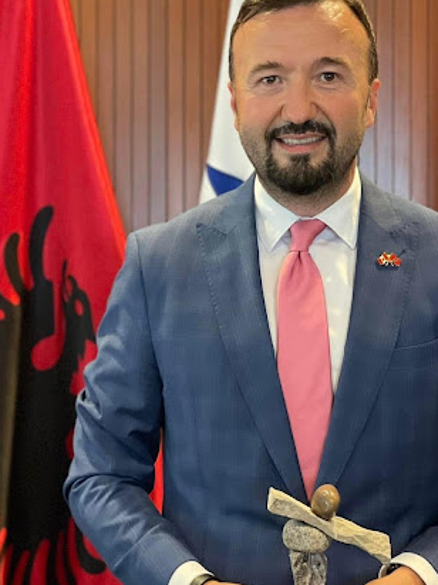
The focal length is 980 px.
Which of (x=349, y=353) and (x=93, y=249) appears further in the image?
(x=93, y=249)

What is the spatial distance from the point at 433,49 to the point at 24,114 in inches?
40.9

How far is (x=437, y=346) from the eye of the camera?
1.44 m

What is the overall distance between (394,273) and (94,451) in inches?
20.6

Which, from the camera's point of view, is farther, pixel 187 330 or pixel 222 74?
pixel 222 74

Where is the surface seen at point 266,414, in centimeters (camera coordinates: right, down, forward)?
(7, 17, 140)

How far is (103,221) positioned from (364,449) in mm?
903

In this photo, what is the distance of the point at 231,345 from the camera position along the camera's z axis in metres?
1.43

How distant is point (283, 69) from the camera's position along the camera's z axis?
4.81 feet

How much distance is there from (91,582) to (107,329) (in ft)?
2.63

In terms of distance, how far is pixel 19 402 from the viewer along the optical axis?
2111mm

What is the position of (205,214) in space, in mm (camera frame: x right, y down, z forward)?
(-22, -126, 1573)

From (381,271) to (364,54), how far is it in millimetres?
340

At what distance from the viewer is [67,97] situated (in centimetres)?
208

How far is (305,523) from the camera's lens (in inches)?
48.9

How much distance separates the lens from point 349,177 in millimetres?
1538

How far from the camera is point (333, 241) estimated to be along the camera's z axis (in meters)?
1.53

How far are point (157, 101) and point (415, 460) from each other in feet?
4.26

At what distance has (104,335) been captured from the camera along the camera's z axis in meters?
1.55

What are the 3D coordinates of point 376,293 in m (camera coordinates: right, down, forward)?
(0.23, 0.00, 1.45)

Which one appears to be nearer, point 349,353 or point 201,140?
point 349,353
